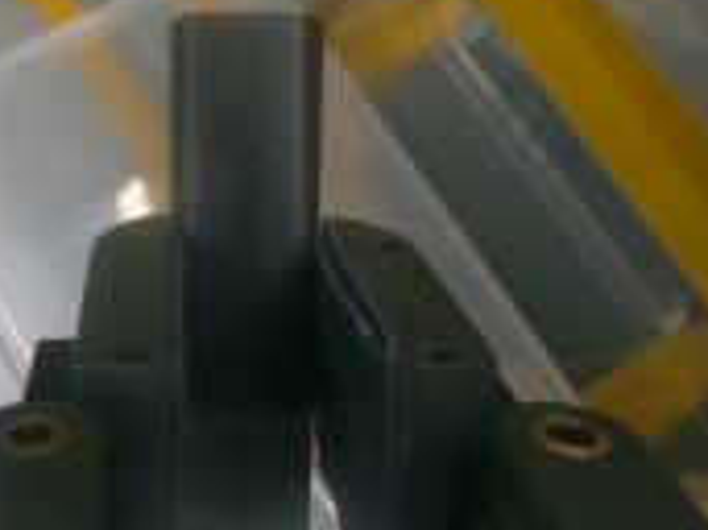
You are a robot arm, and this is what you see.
<question>Estimate, in the real 3D scene, the distance from the spot at pixel x=594, y=498 to the spot at pixel x=196, y=217. (Unit: centimetres)</question>
<answer>It comes to 4.8 cm.</answer>
<question>Which one's nearer, the spot at pixel x=689, y=238 or the spot at pixel x=275, y=55?</question>
<answer>That's the spot at pixel x=275, y=55.</answer>
<question>For this image, determine the depth of the spot at pixel x=594, y=498. (Unit: centimetres)</question>
<answer>6.7 cm, roughly.</answer>
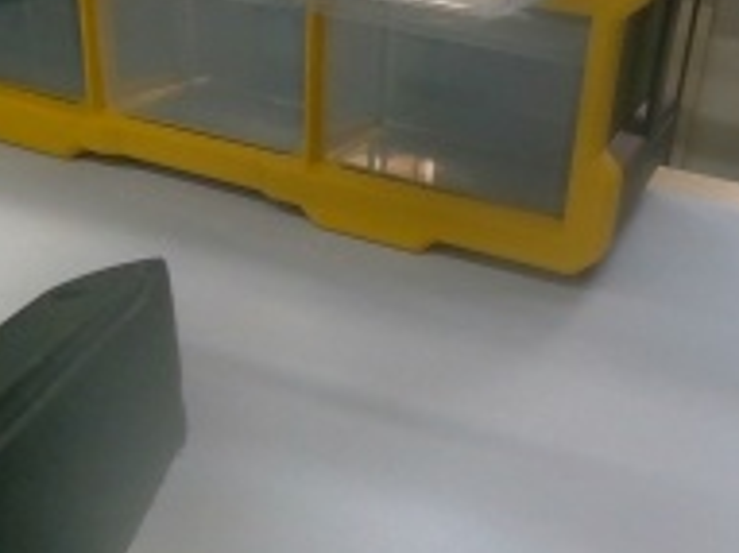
<question>Estimate, in the real 3D scene, the distance from the spot at pixel x=671, y=365 to the spot at pixel x=384, y=114. (Unit: centimetres)</question>
<answer>It comes to 15.7 cm.</answer>
<question>Which one's nearer, the spot at pixel x=311, y=520 or the spot at pixel x=671, y=365?</question>
<answer>That's the spot at pixel x=311, y=520.</answer>
<question>For this image, determine the depth of the spot at pixel x=384, y=114. (Unit: centimetres)</question>
<answer>35.4 cm, roughly.</answer>
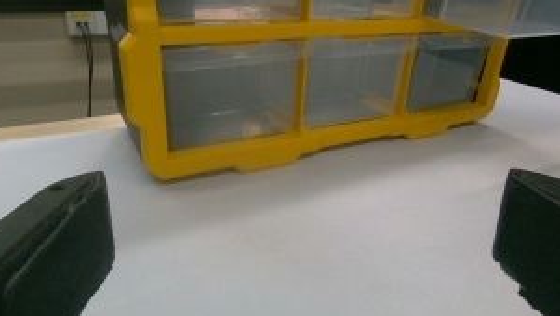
<question>Estimate, in the real 3D scene, the distance from the spot at pixel x=421, y=233 to the spot at pixel x=412, y=240. (Unit: centimetres)</question>
<answer>It comes to 1.4 cm.</answer>
<question>Which one's nearer, the spot at pixel x=93, y=166 or the spot at pixel x=421, y=233?</question>
<answer>That's the spot at pixel x=421, y=233.</answer>
<question>For this image, determine the depth of the spot at pixel x=473, y=90. (Unit: centimetres)</question>
<answer>46.8 cm, roughly.</answer>
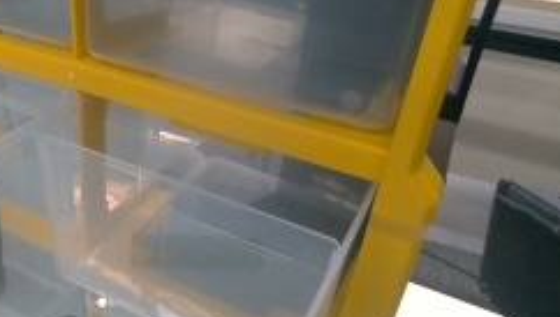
<question>Estimate, in the real 3D scene, the distance from the spot at pixel x=151, y=68 to the spot at pixel x=181, y=15. (Unit: centimetres)</question>
<answer>It comes to 2.3 cm.</answer>
<question>Which one's nearer, the spot at pixel x=292, y=86 or the spot at pixel x=475, y=119?</question>
<answer>That's the spot at pixel x=292, y=86.</answer>
<question>For this image, determine the depth of the spot at pixel x=38, y=5. (Unit: centimetres)</question>
<answer>19.1 cm, roughly.</answer>
